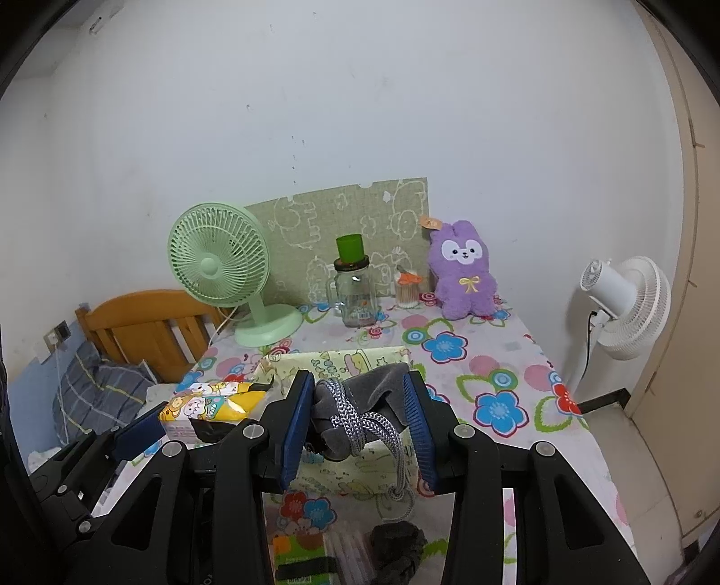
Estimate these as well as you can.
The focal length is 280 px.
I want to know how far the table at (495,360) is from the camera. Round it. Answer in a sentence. The table at (495,360) sits about 42 cm away.
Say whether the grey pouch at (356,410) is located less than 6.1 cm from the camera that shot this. No.
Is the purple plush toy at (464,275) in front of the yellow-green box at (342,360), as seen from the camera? No.
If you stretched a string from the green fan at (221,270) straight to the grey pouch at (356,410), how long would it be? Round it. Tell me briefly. ~43 cm
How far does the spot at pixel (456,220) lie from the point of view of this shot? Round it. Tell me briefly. 61 cm from the camera.
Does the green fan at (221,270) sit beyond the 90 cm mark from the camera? No.
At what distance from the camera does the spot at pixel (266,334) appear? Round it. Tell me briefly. About 59 cm.
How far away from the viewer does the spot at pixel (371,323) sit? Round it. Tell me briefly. Estimated at 59 cm.
